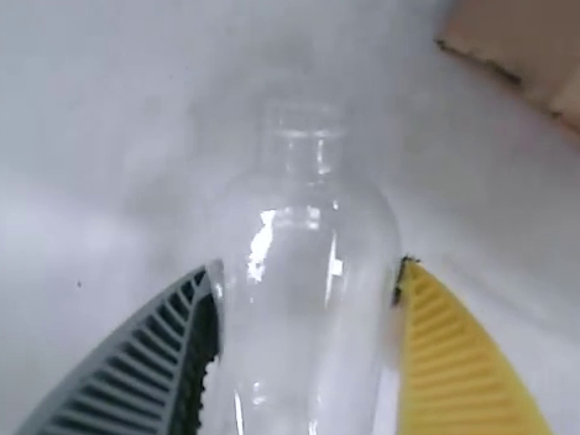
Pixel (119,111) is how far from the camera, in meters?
0.119 meters

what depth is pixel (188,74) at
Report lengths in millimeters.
115 millimeters

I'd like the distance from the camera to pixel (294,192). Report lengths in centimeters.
11.9 centimeters

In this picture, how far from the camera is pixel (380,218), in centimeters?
12.8 centimeters

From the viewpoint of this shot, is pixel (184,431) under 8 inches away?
yes

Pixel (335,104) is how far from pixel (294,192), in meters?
0.021 meters

